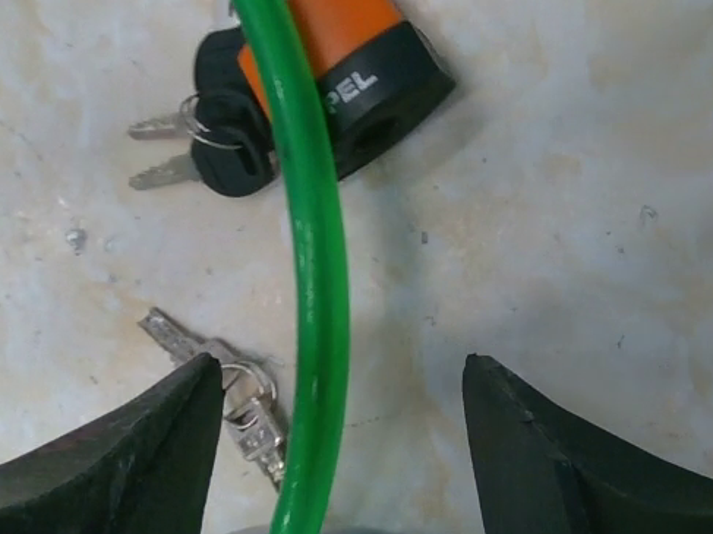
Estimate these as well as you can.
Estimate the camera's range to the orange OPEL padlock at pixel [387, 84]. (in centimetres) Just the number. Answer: 14.6
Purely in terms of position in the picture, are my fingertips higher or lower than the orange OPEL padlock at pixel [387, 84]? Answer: lower
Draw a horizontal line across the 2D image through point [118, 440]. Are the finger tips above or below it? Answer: above
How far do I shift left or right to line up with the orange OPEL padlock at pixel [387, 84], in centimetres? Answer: right by 1.0
